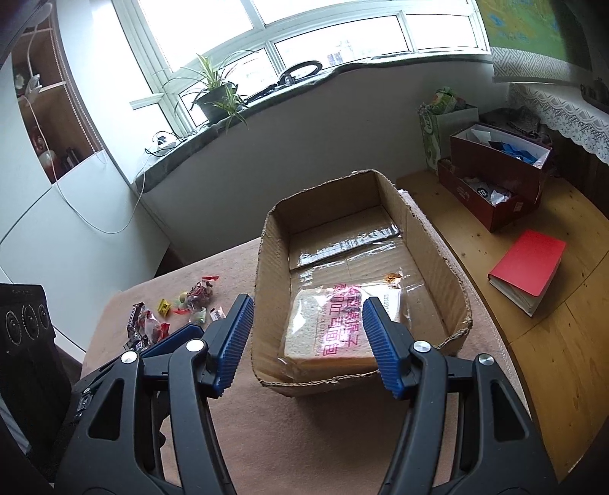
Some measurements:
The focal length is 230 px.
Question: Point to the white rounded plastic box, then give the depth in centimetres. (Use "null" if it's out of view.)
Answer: null

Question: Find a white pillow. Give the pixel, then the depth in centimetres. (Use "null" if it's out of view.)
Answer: null

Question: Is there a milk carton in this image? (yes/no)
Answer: No

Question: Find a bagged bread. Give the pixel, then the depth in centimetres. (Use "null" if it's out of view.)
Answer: 327,331, 18.3 centimeters

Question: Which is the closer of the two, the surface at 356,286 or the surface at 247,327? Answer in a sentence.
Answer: Of the two, the surface at 356,286 and the surface at 247,327, the one nearest the camera is the surface at 247,327.

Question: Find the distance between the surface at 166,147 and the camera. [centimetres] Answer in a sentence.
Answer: Looking through the camera, the surface at 166,147 is about 91.6 centimeters away.

